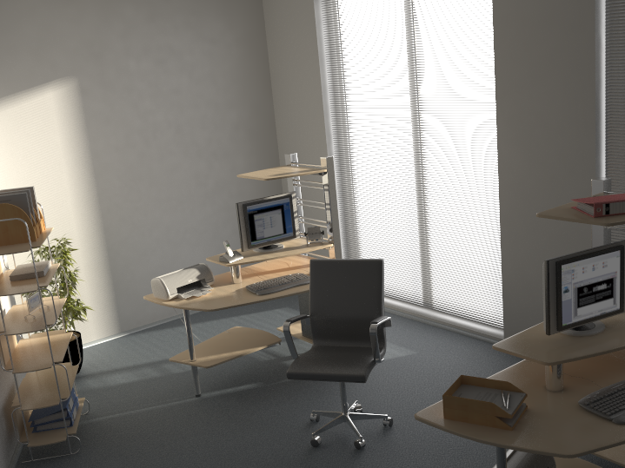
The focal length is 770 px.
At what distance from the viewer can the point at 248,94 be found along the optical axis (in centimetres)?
754

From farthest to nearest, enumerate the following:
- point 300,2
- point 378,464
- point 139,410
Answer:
point 300,2, point 139,410, point 378,464

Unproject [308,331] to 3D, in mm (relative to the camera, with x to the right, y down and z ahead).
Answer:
(-35, 775, 6123)

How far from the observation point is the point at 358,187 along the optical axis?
7.25 m

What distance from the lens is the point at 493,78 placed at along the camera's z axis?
574cm

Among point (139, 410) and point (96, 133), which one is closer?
point (139, 410)

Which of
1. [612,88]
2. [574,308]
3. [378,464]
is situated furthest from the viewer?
[612,88]

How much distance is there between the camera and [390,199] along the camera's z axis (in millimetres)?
6763

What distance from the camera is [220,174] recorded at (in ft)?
24.5

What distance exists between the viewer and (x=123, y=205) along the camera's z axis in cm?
690

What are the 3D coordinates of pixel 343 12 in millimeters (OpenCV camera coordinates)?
(271, -1915, 6699)

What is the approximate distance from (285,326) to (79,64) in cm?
324

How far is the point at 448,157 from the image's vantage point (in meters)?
6.26

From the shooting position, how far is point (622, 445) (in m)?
4.14

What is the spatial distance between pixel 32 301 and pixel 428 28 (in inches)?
142

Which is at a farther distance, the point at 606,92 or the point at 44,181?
the point at 44,181

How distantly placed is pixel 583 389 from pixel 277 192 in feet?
15.7

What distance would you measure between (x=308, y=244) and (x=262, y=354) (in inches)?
40.0

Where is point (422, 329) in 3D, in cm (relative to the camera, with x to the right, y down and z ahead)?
(93, 81, 647)

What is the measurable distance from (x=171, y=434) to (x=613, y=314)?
288 cm

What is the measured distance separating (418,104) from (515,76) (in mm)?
1173

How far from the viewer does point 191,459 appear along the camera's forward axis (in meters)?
4.72

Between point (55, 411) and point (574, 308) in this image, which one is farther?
point (55, 411)
